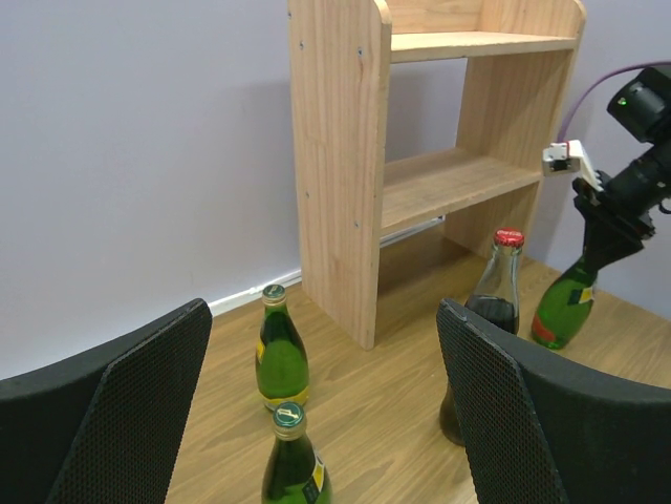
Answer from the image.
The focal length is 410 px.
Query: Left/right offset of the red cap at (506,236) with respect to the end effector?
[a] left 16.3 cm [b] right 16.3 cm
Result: [b] right 16.3 cm
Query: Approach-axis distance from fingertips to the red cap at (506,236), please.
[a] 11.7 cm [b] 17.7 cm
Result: [b] 17.7 cm
